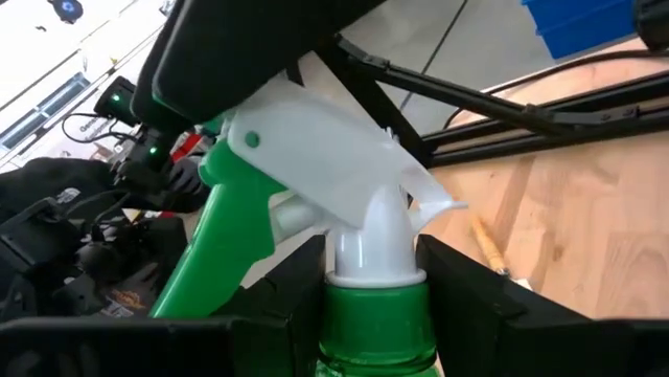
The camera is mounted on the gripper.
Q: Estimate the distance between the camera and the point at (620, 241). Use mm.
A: 309mm
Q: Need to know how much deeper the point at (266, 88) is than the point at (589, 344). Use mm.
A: 45mm
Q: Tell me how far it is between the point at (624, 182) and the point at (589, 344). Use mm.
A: 402mm
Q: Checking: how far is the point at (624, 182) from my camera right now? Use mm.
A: 342mm
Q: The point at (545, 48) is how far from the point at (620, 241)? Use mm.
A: 2185mm
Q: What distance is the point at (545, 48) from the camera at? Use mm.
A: 2027mm
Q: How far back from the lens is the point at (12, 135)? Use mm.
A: 2948mm
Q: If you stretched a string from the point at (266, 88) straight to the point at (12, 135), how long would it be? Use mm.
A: 4056mm
